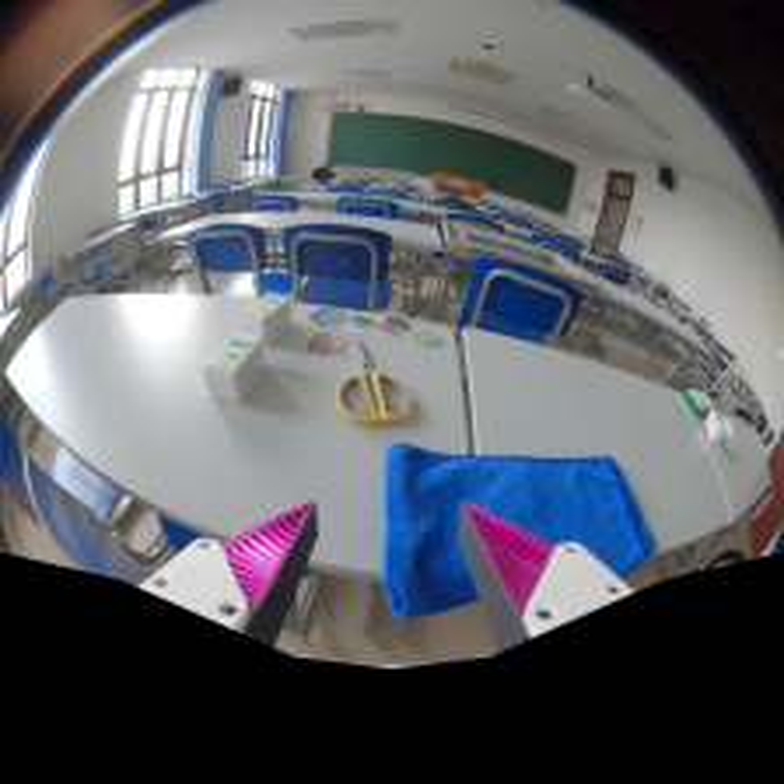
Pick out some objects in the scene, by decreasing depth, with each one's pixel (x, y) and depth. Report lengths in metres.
1. green chalkboard: [414, 145], 4.825 m
2. blue chair: [348, 204], 1.678 m
3. blue chair: [565, 250], 1.665 m
4. blue chair: [607, 271], 1.655 m
5. blue chair: [264, 204], 1.572 m
6. blue chair: [334, 264], 0.998 m
7. blue chair: [218, 246], 0.938 m
8. blue chair: [509, 299], 0.911 m
9. colorful sticker: [327, 316], 0.476 m
10. colorful sticker: [425, 337], 0.467 m
11. small white box: [267, 316], 0.381 m
12. yellow scissors: [365, 376], 0.364 m
13. small white box: [236, 365], 0.294 m
14. blue towel: [561, 502], 0.252 m

